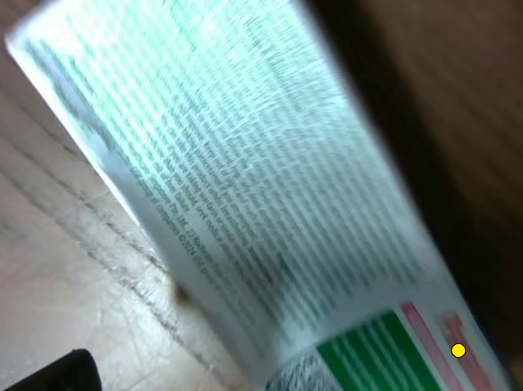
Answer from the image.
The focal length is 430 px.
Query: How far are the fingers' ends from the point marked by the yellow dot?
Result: 1.4 inches
